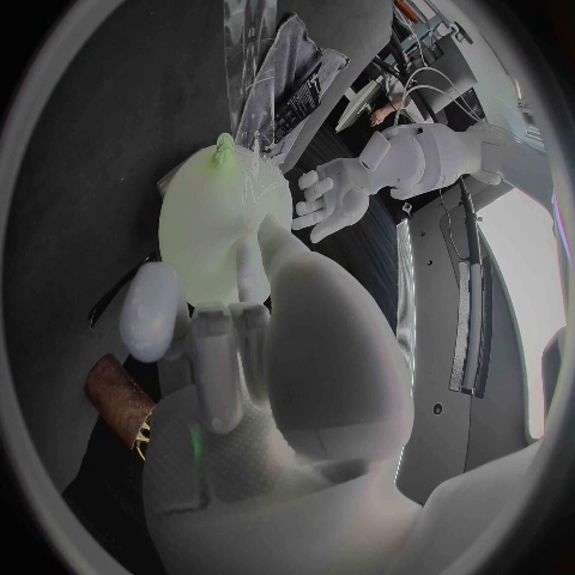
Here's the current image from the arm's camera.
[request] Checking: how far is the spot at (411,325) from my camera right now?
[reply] ~3.6 feet.
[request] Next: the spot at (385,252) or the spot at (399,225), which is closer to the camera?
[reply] The spot at (385,252).
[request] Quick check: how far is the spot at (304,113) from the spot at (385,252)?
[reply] ~5.2 feet.
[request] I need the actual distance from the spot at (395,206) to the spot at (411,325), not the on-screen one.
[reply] ~4.7 feet.
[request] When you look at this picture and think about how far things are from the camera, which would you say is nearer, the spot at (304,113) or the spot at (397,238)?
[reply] The spot at (304,113).
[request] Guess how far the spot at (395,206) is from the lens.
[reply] ~5.9 feet.
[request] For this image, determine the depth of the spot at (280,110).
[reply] ~0.7 feet.
